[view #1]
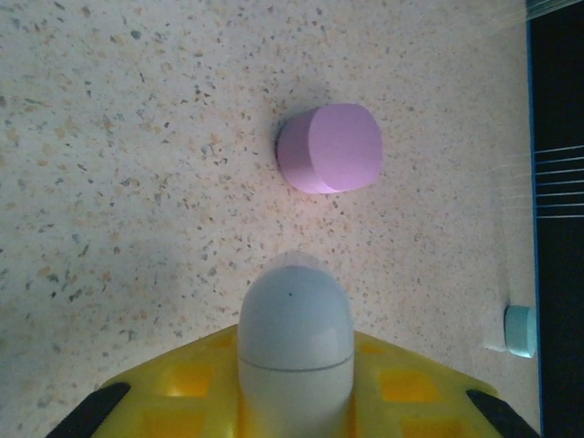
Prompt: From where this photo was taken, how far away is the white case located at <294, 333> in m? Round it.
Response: Roughly 0.06m.

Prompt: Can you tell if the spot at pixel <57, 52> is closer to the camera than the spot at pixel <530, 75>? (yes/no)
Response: Yes.

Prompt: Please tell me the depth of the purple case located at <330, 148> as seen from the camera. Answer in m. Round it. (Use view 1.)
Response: Roughly 0.16m.

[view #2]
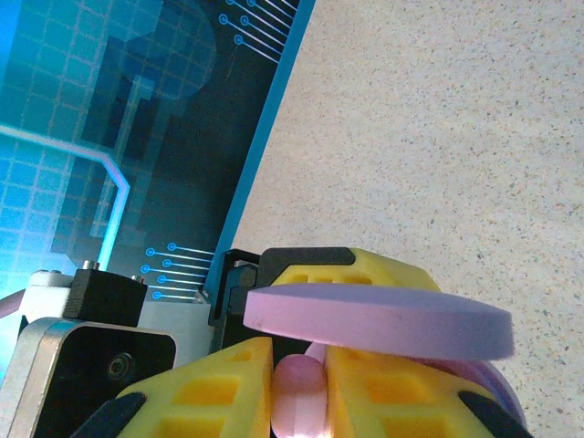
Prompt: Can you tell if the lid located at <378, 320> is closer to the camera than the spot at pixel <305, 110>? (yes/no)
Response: Yes.

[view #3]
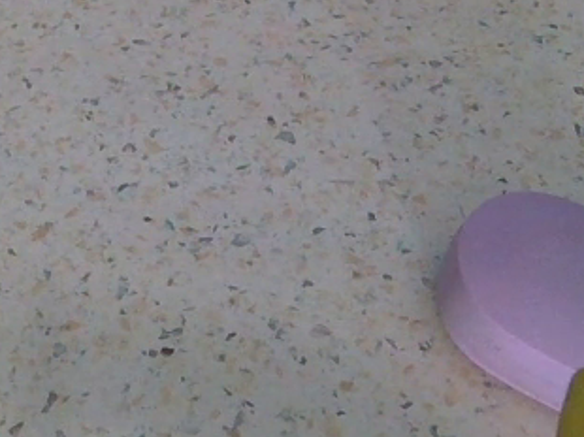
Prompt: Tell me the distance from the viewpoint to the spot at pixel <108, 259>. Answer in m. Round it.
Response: Roughly 0.18m.

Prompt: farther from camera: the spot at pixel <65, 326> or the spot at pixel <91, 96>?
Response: The spot at pixel <91, 96>.

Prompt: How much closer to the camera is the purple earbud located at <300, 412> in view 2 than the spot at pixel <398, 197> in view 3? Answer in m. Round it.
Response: 0.12m.

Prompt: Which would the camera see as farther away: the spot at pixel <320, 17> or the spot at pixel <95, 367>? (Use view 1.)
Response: The spot at pixel <320, 17>.

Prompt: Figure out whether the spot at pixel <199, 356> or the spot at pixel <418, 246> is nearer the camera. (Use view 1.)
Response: The spot at pixel <199, 356>.

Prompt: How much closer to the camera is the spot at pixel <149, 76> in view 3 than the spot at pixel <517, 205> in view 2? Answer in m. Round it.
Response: 0.12m.

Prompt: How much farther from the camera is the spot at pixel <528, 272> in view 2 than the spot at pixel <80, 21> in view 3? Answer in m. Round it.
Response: 0.09m.

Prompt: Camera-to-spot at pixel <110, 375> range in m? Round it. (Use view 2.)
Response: Roughly 0.10m.

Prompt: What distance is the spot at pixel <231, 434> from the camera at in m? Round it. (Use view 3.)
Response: Roughly 0.16m.

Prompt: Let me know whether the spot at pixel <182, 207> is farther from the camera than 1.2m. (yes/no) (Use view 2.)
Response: No.

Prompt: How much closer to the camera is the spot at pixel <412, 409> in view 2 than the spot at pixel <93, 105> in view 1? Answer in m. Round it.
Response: 0.05m.

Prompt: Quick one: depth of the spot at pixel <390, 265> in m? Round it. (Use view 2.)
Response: Roughly 0.11m.

